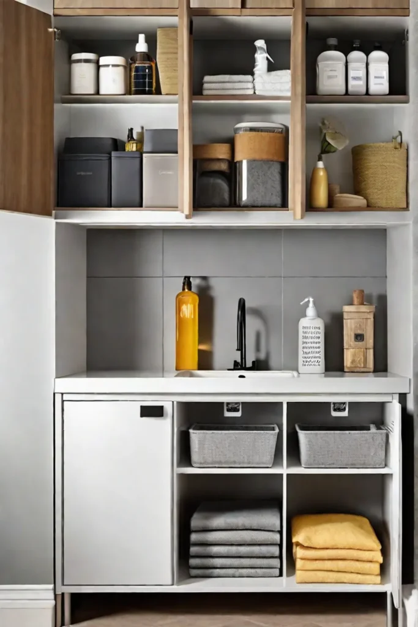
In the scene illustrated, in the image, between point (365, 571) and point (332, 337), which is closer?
point (365, 571)

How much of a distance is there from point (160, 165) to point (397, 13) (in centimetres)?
104

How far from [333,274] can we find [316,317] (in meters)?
0.25

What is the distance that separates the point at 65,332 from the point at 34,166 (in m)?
0.63

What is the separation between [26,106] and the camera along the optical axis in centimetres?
231

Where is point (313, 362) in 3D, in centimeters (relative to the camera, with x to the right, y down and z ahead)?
(43, 20, 266)

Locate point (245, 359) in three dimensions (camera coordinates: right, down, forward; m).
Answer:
(0.15, 0.19, 2.75)

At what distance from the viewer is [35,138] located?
7.67ft

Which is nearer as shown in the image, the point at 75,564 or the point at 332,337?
the point at 75,564

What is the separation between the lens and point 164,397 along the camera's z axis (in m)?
2.41

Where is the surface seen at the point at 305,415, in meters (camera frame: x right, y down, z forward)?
(0.41, 0.43, 2.79)

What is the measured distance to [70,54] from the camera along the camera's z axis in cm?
261

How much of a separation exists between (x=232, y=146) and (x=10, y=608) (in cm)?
193

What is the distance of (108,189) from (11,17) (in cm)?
67

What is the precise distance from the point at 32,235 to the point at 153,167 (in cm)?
52

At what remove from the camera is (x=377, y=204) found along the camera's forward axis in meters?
2.49

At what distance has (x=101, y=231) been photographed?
111 inches

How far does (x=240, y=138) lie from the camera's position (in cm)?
250

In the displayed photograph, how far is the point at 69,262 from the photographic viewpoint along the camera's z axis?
2.59 m

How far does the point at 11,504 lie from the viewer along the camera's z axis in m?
2.41
